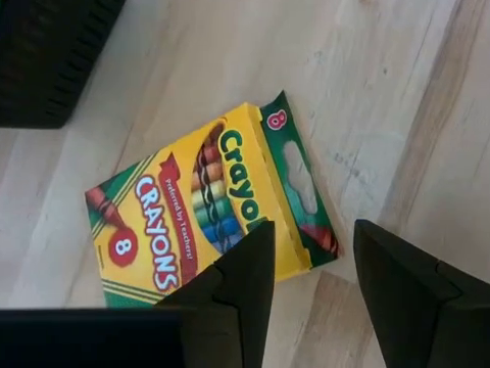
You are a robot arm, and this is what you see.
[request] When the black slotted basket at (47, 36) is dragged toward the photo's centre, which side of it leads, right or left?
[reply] Right
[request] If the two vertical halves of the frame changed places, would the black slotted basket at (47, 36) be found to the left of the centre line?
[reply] No
